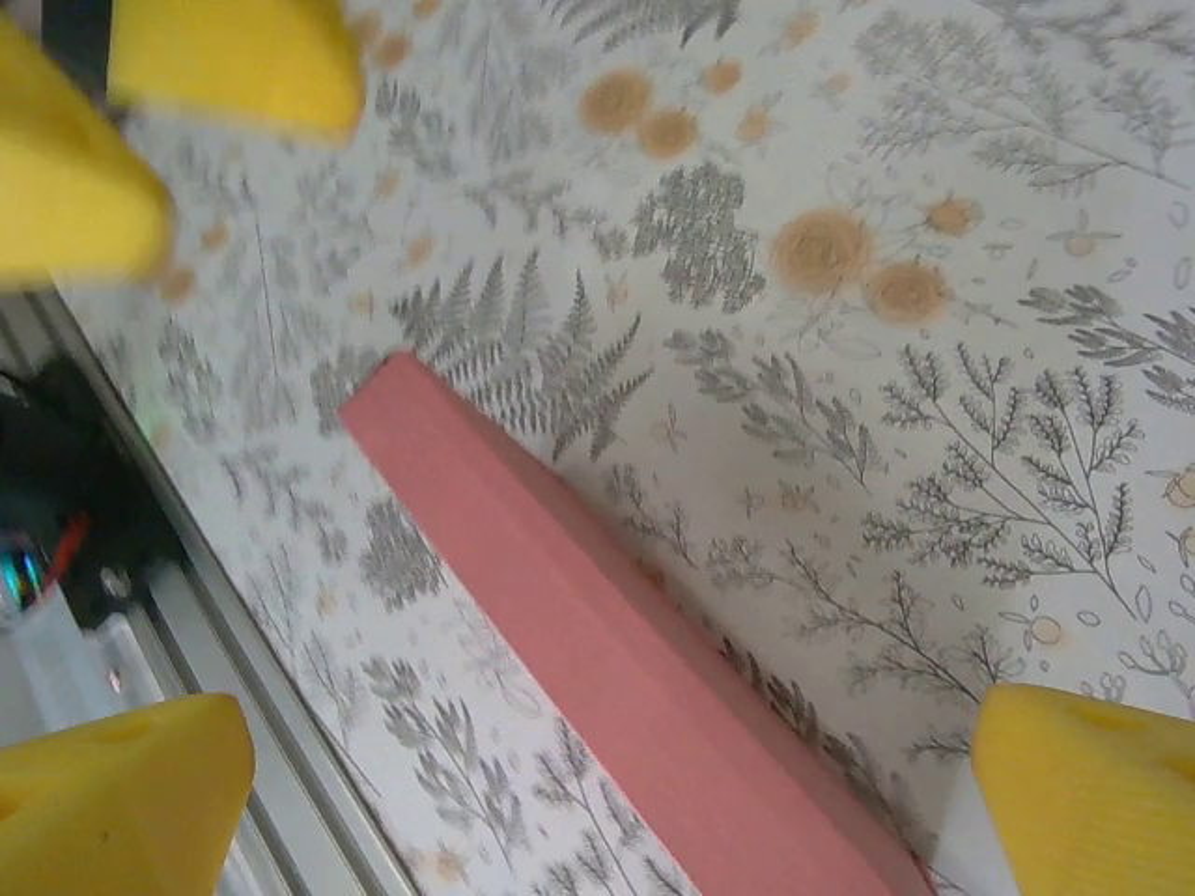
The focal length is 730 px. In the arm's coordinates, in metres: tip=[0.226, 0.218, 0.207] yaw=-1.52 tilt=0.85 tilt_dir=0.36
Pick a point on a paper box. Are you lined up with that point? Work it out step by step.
Paper box: pixel (617, 654)
Spot straight below the gripper: (723, 722)
Offset right in the image: about -0.022 m
Offset up in the image: about 0.015 m
Image right, in the arm's axes = (cos(yaw), sin(yaw)) = (cos(-1.52), sin(-1.52)) = (0.051, -0.999)
Image up, in the arm's axes = (-sin(yaw), cos(yaw)) = (0.999, 0.051)
Move = offset right * image right + offset up * image up = -0.022 * (0.051, -0.999) + 0.015 * (0.999, 0.051) = (0.014, 0.023) m
Goal = tip + move = (0.226, 0.218) + (0.014, 0.023) = (0.240, 0.241) m
Length of the move = sqrt(0.014^2 + 0.023^2) = 0.027 m
Lined up (within 0.02 m)? 0.027 >= 0.02, so no
